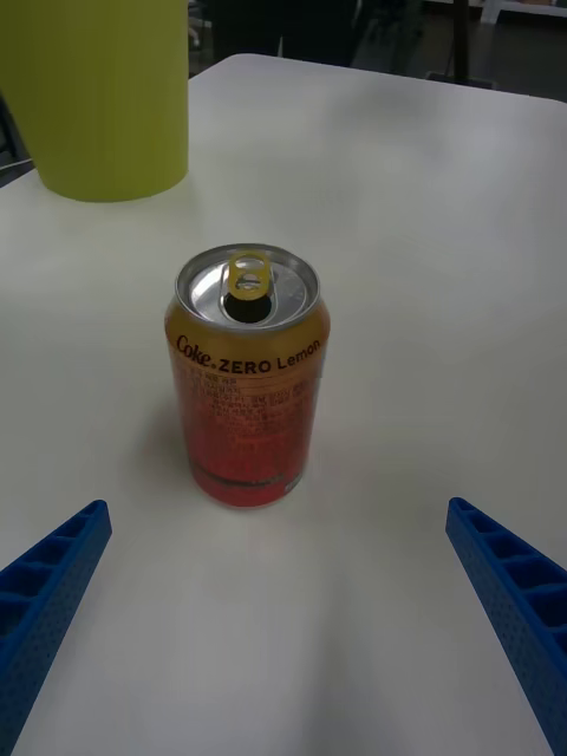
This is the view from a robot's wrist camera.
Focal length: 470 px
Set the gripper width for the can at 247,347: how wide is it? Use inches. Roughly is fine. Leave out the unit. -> 2
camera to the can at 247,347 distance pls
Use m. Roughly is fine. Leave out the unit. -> 0.16
